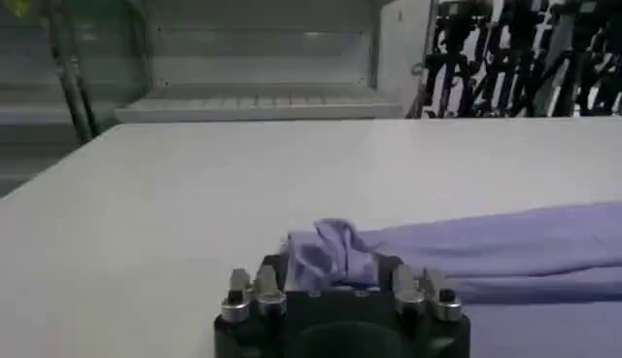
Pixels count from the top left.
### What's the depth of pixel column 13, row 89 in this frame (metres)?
1.194 metres.

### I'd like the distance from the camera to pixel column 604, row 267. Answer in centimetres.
27.3 centimetres.

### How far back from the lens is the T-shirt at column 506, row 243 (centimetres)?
29.4 centimetres.

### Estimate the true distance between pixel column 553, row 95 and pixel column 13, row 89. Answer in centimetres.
216.9 centimetres.

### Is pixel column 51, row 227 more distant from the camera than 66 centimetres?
No.

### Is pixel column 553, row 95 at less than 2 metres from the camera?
Yes.

